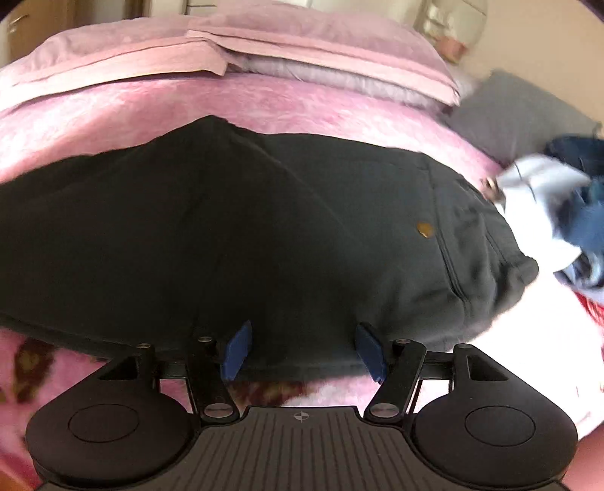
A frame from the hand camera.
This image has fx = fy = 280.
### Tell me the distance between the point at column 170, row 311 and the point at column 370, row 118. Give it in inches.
21.9

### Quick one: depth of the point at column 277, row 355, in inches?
5.5

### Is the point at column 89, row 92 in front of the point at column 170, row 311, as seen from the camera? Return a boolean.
false

